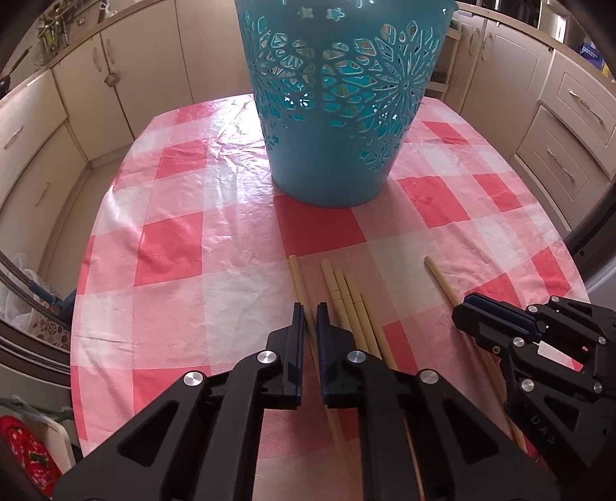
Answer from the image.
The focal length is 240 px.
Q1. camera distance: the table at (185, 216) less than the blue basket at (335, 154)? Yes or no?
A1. no

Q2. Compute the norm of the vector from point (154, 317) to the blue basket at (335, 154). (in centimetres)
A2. about 15.8 cm

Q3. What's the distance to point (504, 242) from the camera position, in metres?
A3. about 0.162 m

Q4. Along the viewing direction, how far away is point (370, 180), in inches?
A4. about 6.5 in

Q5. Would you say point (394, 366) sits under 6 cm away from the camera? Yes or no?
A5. no

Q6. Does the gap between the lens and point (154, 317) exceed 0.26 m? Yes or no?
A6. no

